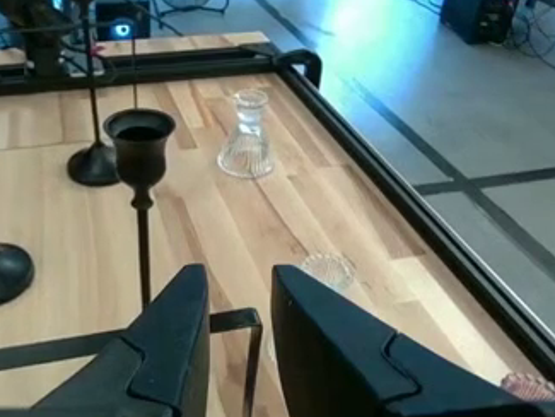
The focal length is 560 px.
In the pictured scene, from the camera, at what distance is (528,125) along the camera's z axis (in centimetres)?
290.4

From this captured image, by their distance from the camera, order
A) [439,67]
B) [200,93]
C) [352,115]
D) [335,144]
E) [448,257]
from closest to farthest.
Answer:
[448,257] → [335,144] → [200,93] → [352,115] → [439,67]

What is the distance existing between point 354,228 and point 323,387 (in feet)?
1.763

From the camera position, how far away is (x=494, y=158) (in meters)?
2.606

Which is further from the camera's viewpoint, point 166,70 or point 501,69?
point 501,69

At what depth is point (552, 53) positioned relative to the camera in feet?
12.073

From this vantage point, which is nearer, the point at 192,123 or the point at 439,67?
the point at 192,123

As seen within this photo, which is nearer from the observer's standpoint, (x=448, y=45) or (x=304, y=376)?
(x=304, y=376)

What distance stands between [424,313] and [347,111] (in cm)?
237.9

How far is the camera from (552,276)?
2005 millimetres

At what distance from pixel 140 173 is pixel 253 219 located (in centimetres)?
35.0

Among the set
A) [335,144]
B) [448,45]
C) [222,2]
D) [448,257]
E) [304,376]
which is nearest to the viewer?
[304,376]

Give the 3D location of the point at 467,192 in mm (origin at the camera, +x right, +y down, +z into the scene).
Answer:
(741, -65, 2364)

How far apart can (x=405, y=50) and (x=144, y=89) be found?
2.992 metres

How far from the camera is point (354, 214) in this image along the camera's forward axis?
636 millimetres

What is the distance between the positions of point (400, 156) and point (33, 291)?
88.64 inches

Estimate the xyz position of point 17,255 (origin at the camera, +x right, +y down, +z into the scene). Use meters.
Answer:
(-0.213, 0.039, 0.434)

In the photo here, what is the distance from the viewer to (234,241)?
0.574 meters

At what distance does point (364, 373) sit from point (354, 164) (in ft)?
2.162

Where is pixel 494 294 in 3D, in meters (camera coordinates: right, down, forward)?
(0.193, 0.078, 0.540)

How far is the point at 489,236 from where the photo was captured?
2144mm

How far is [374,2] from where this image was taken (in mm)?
4284

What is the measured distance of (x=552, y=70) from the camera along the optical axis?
3.488m
